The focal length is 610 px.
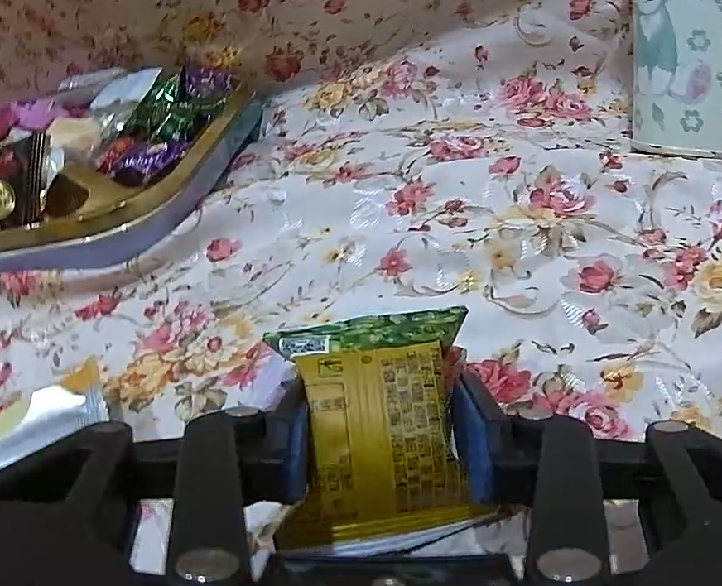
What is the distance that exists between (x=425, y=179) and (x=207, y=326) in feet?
0.368

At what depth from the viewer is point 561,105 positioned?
13.43 inches

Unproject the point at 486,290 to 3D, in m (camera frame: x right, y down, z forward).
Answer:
(0.043, -0.001, 0.209)

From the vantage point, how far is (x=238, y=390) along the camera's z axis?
20.0 cm

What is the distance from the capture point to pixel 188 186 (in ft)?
0.914

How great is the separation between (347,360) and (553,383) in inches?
2.86

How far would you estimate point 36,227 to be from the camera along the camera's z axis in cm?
26.1

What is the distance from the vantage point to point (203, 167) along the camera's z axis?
0.965 feet

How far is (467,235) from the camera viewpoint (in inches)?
9.22

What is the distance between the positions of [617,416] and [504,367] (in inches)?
1.49

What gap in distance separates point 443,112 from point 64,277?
0.754 ft

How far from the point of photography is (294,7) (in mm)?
359

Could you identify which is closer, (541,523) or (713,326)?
(541,523)

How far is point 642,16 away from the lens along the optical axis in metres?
0.244

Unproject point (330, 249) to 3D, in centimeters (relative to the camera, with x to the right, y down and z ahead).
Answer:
(-1.2, -1.7, 24.4)

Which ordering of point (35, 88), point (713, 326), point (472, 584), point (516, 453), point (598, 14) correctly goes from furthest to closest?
point (35, 88) → point (598, 14) → point (713, 326) → point (516, 453) → point (472, 584)

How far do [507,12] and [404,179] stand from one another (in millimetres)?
152

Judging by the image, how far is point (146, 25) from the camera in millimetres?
381

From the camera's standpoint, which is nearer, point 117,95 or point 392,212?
point 392,212

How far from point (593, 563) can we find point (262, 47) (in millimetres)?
393

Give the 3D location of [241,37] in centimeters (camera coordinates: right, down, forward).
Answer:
(-8.1, -16.8, 38.2)

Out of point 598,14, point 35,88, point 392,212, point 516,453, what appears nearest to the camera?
point 516,453

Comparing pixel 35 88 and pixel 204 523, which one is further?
pixel 35 88
